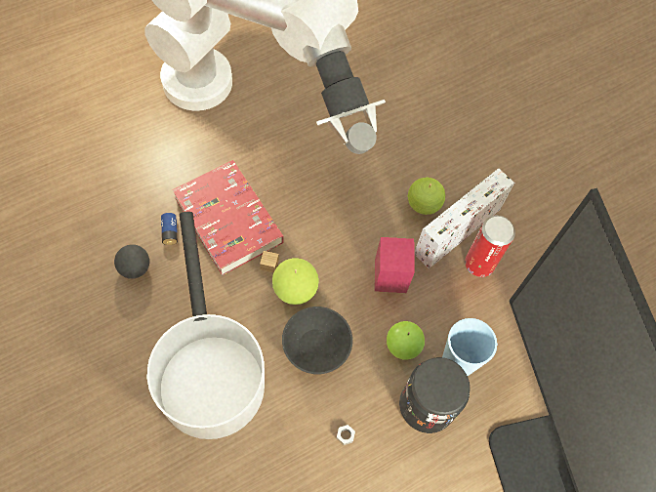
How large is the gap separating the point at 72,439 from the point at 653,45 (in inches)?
52.28

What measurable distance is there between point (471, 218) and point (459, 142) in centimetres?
23.5

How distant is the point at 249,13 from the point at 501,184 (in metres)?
0.497

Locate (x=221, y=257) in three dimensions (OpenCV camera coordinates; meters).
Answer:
(-0.178, 0.019, 1.225)

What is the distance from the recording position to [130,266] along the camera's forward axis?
1187 mm

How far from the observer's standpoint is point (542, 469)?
111.8 centimetres

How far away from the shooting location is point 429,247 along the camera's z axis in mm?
1213

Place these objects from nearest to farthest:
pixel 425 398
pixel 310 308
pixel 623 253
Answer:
1. pixel 623 253
2. pixel 425 398
3. pixel 310 308

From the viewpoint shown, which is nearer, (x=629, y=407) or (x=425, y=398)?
(x=629, y=407)

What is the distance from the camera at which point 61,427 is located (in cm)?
112.1

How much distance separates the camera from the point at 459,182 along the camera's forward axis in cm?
134.3

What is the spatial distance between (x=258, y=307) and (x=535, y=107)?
2.191 feet

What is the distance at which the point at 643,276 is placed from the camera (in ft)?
4.192

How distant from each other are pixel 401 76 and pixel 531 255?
0.437 metres

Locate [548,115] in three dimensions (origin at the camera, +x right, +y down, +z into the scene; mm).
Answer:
(425, -251, 1418)

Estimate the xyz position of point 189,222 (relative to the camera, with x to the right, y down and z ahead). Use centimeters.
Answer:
(-21.6, -3.7, 114.7)

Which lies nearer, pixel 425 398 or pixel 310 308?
pixel 425 398

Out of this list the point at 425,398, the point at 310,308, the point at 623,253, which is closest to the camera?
the point at 623,253

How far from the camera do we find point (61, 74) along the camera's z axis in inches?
55.33

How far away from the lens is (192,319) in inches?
43.66

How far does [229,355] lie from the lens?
1178 mm

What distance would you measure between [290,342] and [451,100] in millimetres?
583
